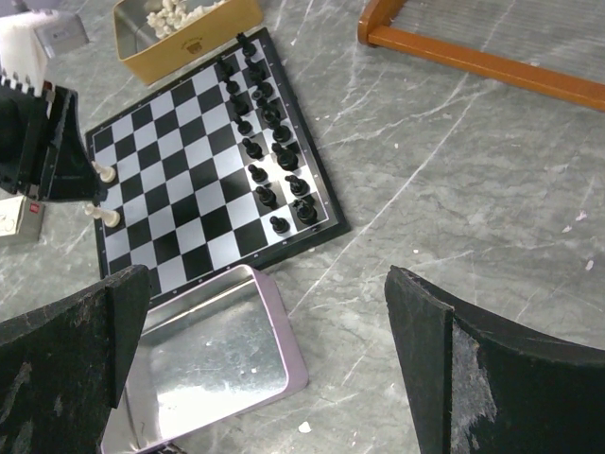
tool tip to the board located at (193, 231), distance please 0.304 m
tool tip to the metal tray located at (217, 363), distance please 0.279 m
